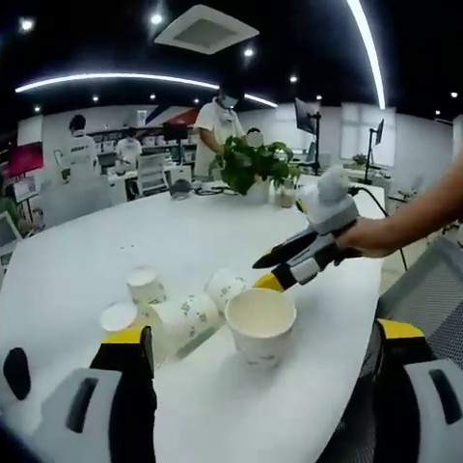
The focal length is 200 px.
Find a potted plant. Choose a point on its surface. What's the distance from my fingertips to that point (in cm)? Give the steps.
Where the fingertips would meet: at (256, 309), depth ≈ 12.4 cm
Potted plant: at (248, 168), depth ≈ 78.6 cm
Forward = object depth - fingertip depth = 78.6 - 12.4 = 66.2 cm
Right of the fingertips ≈ -4.6 cm
Down from the fingertips ≈ -30.0 cm
Straight-line distance = √(forward² + right² + down²) = √(66.2² + (-4.6)² + (-30.0)²) = 72.8 cm
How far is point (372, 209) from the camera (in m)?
0.92
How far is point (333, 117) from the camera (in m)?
4.87
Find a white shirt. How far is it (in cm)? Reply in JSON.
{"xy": [127, 149], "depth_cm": 302.6}
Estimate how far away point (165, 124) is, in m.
3.32
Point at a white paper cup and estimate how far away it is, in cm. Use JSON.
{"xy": [260, 317], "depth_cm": 21.1}
